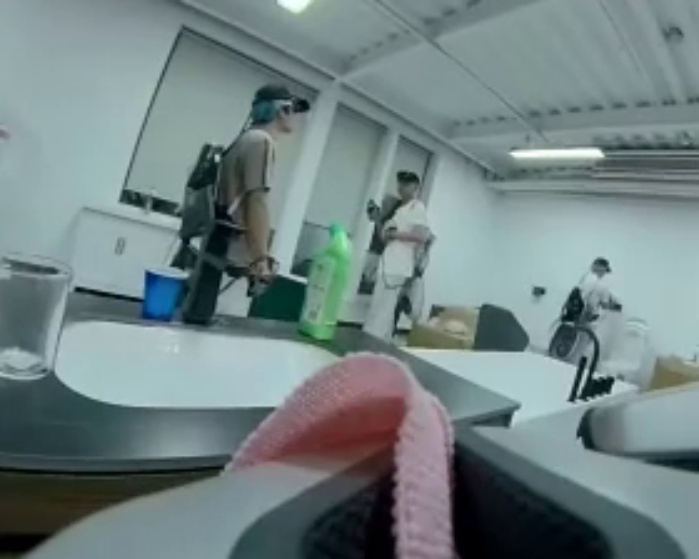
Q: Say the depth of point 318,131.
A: That's 394.2cm.
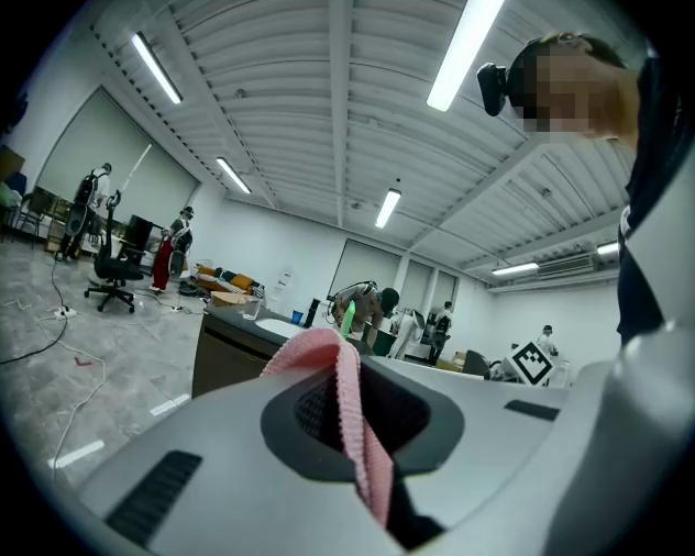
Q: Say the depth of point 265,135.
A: That's 193.1cm.
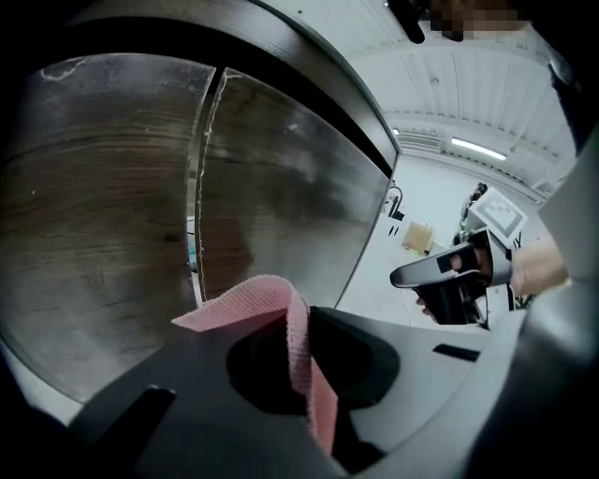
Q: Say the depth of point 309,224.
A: That's 18.6cm.
